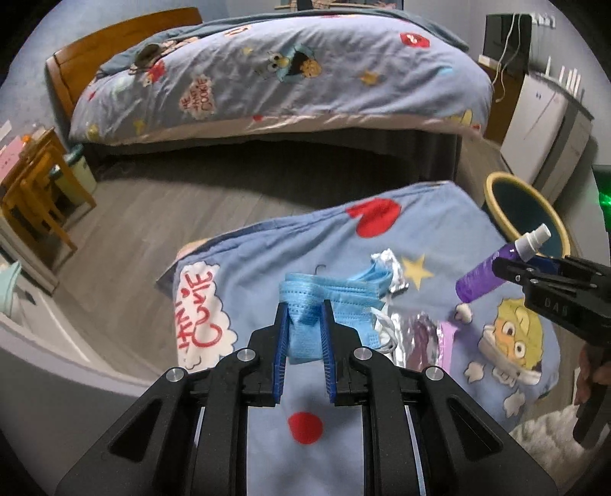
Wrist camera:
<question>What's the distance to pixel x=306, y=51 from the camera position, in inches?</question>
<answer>Depth: 17.3 inches.</answer>
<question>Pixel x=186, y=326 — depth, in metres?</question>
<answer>Roughly 0.247 metres from the viewpoint.</answer>
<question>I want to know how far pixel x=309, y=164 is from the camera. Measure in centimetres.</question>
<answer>Depth: 80.8 centimetres.</answer>
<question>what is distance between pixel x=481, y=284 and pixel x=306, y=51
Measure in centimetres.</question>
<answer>They're about 62.5 centimetres apart.</answer>
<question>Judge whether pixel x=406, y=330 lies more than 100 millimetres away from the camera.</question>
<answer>Yes</answer>
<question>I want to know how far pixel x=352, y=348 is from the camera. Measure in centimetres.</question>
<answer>That's 8.1 centimetres.</answer>
